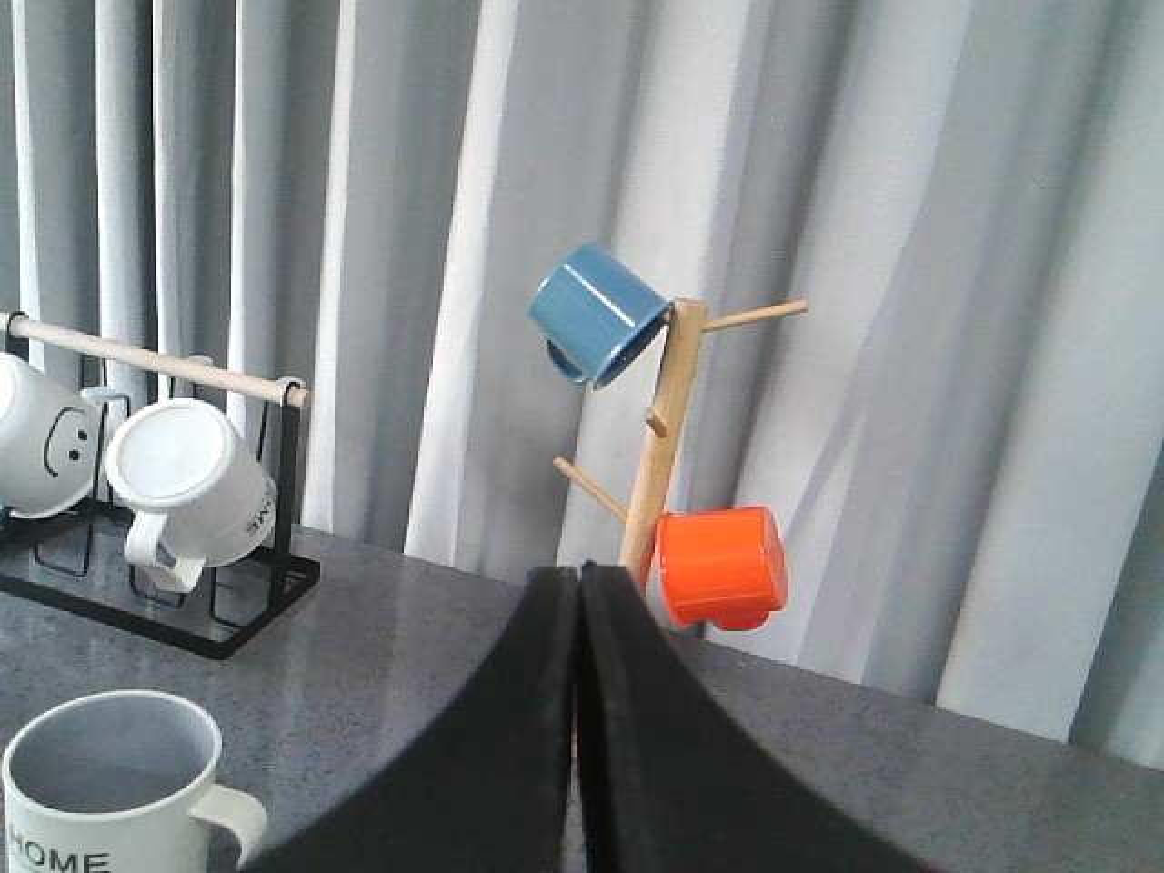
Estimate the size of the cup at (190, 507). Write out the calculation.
Actual span: about 11.4 cm
Opposite edges: (129, 420), (229, 563)
Apparent span = sqrt((229 - 129)^2 + (563 - 420)^2) = 174 px
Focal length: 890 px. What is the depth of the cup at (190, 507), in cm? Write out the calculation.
Distance from the camera = focal length * actual span / apparent span = 890 * 11.4 / 174 = 58.3 cm
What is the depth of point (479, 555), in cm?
79.1
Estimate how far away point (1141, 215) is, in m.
0.570
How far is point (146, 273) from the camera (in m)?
0.799
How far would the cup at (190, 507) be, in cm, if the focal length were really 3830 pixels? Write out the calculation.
Distance from the camera = focal length * actual span / apparent span = 3830 * 11.4 / 174 = 250.9 cm
